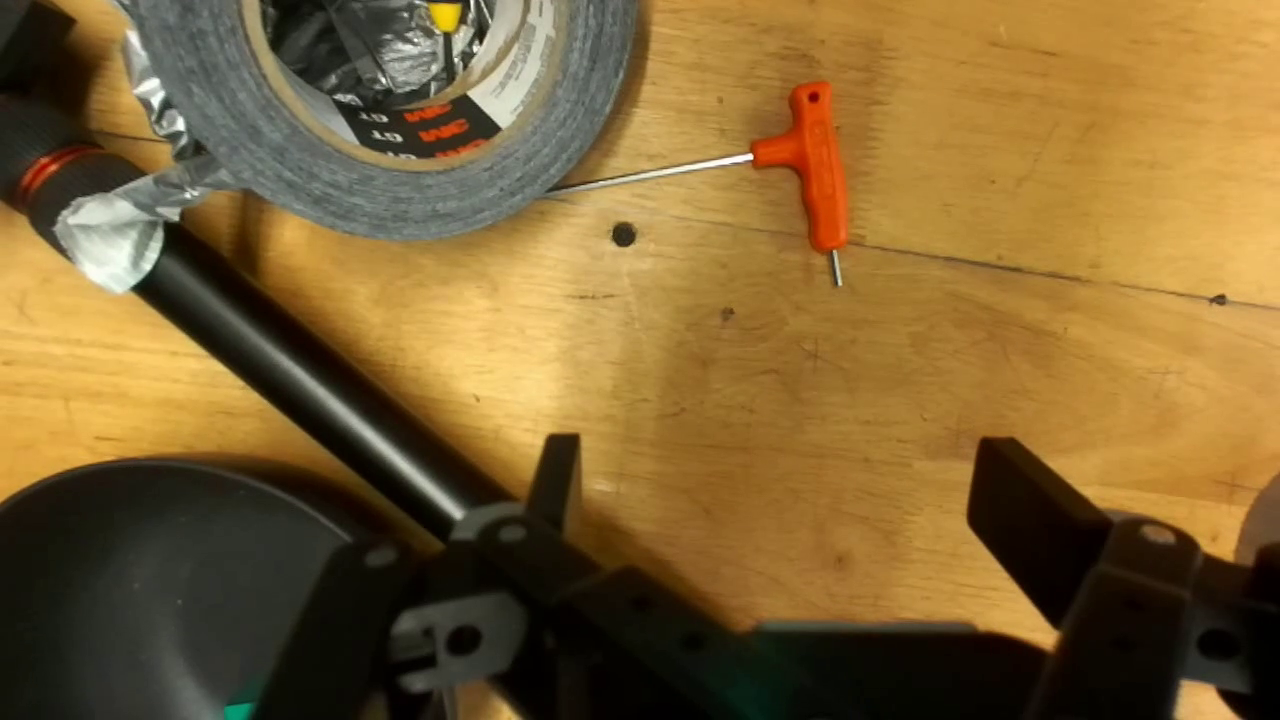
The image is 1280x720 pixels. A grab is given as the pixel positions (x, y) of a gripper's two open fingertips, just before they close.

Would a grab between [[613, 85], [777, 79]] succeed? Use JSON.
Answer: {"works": false, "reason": "misses"}

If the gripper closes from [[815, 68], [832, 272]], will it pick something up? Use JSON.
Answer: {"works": true}

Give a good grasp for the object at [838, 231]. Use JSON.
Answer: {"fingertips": [[714, 166], [877, 168]]}

